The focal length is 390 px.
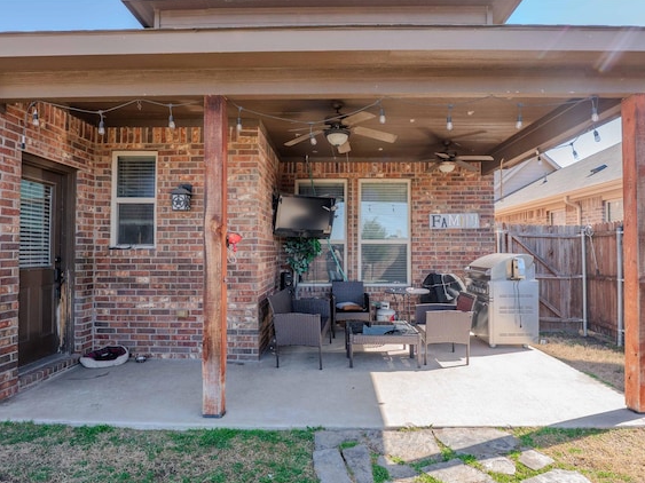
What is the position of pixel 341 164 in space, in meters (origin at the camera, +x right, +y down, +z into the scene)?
(0.34, -1.34, 6.69)

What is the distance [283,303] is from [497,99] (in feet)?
11.7

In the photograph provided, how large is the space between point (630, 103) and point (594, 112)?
0.28 m

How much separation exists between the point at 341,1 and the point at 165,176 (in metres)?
3.11

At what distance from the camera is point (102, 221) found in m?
4.94

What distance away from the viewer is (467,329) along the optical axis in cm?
453

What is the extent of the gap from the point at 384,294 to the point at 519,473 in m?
4.22

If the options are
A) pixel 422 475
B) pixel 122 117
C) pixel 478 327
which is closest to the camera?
pixel 422 475

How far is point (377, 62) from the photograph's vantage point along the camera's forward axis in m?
3.13

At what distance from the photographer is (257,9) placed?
4875 mm

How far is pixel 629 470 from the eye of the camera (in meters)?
2.42

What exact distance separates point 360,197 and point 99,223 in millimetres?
3936

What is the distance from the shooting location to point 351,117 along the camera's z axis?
13.6ft

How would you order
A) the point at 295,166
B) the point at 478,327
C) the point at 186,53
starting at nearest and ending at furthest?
the point at 186,53, the point at 478,327, the point at 295,166

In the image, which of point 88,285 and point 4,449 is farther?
point 88,285

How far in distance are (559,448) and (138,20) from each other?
21.2 ft

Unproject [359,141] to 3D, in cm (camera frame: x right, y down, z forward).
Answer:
(53, -145, 557)

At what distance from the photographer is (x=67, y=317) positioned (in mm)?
4593

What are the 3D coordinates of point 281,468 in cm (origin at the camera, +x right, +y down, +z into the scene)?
(-26, 145, 247)

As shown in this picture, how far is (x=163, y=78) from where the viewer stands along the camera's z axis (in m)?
3.33

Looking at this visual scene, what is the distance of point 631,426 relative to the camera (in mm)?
2991

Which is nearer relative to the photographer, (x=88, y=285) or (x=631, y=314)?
(x=631, y=314)

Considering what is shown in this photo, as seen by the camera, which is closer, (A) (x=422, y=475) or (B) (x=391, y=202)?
(A) (x=422, y=475)
